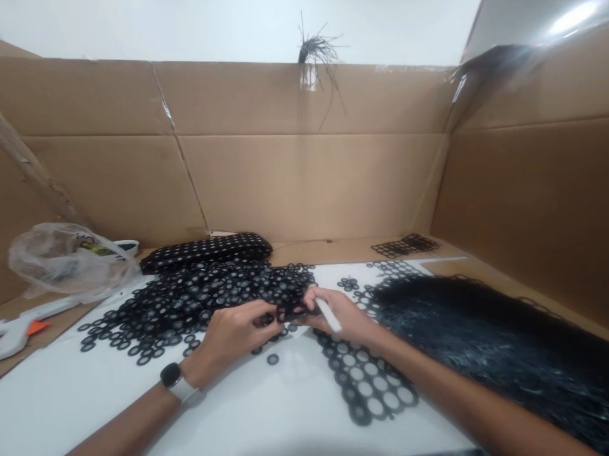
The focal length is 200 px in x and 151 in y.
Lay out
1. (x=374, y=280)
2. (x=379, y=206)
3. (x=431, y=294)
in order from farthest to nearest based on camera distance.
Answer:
(x=379, y=206)
(x=374, y=280)
(x=431, y=294)

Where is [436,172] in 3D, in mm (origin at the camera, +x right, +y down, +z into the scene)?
(417, -231, 652)

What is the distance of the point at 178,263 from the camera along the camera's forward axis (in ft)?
1.73

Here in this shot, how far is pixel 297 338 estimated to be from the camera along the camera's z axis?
0.36m

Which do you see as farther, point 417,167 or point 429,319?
point 417,167

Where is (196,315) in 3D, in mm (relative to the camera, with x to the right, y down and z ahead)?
(-216, 233, 393)

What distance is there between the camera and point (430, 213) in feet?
2.48

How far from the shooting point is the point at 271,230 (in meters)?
0.70

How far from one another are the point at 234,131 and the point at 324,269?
21.52 inches

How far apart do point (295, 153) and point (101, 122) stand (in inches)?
18.11

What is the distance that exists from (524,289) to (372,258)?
1.183 ft

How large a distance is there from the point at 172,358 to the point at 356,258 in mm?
525

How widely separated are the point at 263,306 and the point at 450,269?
545 millimetres

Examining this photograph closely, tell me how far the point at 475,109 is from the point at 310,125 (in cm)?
40.2

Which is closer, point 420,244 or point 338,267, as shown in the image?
point 338,267

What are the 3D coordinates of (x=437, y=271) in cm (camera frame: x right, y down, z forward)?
(37.1, 16.4, 57.6)

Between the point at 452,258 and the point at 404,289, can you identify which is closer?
the point at 404,289

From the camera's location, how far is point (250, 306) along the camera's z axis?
32.4 cm

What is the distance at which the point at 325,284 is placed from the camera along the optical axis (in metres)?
0.51

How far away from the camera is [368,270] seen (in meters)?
0.58

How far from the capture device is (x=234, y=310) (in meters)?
0.31

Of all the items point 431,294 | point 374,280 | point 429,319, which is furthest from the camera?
point 374,280

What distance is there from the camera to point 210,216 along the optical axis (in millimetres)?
656
